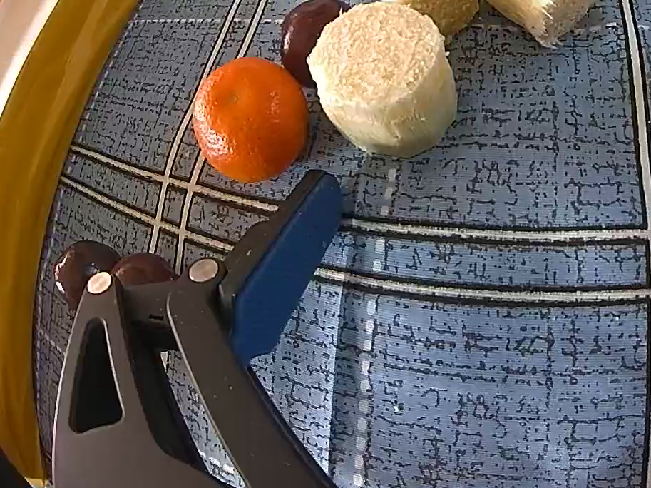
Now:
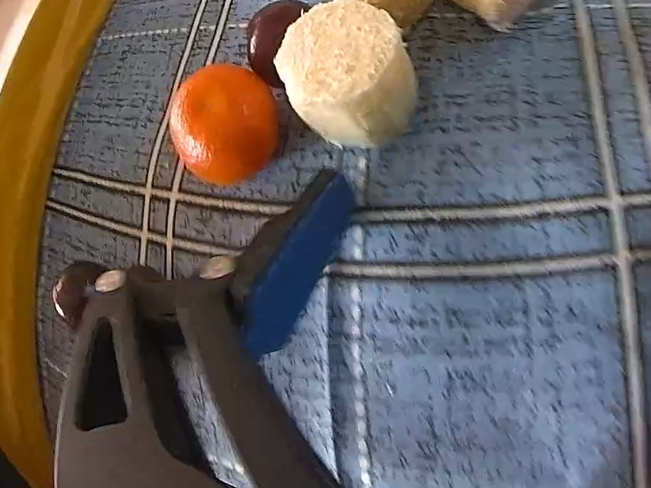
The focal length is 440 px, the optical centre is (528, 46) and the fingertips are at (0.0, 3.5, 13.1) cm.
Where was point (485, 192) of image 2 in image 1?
[518, 214]
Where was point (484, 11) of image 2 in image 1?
[531, 24]
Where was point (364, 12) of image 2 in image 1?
[407, 16]
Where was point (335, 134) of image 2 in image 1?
[365, 141]
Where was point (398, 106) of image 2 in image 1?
[434, 117]
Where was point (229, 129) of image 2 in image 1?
[254, 125]
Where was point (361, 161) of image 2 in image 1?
[391, 171]
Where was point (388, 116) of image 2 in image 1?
[423, 126]
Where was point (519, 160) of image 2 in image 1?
[557, 182]
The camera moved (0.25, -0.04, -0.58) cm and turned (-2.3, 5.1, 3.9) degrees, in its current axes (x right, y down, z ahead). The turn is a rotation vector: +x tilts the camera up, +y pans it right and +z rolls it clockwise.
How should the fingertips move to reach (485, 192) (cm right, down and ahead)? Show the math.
Match in image 1: (518, 214)
Lens distortion: small
Corrected for the turn = (518, 214) rotated by (2.3, -5.1, -3.9) degrees = (490, 196)
Parallax in x = 490 - 485 = 5 px, too small to triangulate
Estimated depth ≈ 11.6 cm
Right of the camera ≈ -1.2 cm
Down from the camera ≈ 4.0 cm
Offset = (right, down, depth) - fingertips = (-1.2, 4.0, 11.6) - (0.0, 3.5, 13.1) = (-1.2, 0.5, -1.5) cm
Between the fingers? yes
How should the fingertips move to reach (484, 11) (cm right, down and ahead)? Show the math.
Match in image 1: (531, 24)
Lens distortion: small
Corrected for the turn = (531, 24) rotated by (2.3, -5.1, -3.9) degrees = (490, 7)
Parallax in x = 490 - 484 = 6 px, too small to triangulate
Estimated depth ≈ 13.9 cm
Right of the camera = (x - centre x) · depth / focal length = (484 - 528) · 13.9 / 440 = -1.4 cm
Down from the camera = (y - centre y) · depth / focal length = (11 - 46) · 13.9 / 440 = -1.1 cm
Offset = (right, down, depth) - fingertips = (-1.4, -1.1, 13.9) - (0.0, 3.5, 13.1) = (-1.4, -4.6, 0.8) cm
Between the fingers? no
